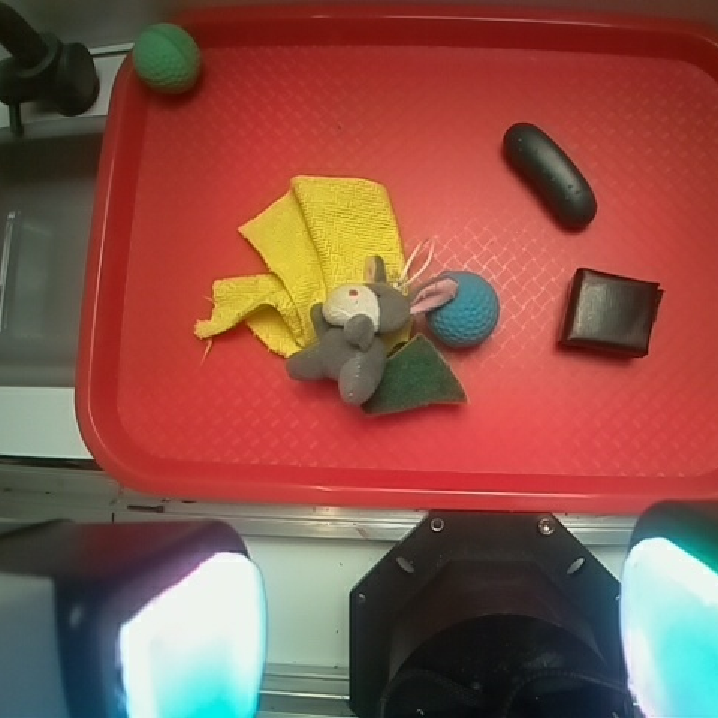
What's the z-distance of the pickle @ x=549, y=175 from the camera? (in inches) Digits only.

11.0

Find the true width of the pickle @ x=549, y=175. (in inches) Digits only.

1.1

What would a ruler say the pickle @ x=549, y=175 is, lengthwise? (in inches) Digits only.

2.8

